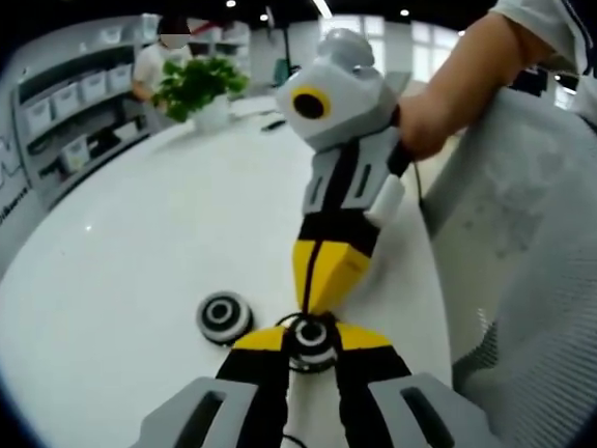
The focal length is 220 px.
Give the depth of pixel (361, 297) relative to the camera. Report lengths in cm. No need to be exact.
It's roughly 16 cm from the lens.
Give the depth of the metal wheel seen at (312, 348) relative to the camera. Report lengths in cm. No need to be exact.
It's roughly 12 cm from the lens.
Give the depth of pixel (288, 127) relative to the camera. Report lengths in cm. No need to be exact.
It's roughly 59 cm from the lens.
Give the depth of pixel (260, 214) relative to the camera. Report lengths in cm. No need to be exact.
It's roughly 26 cm from the lens.
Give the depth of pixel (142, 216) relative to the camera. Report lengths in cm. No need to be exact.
It's roughly 30 cm from the lens.
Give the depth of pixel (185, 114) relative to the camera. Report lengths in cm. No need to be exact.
It's roughly 61 cm from the lens.
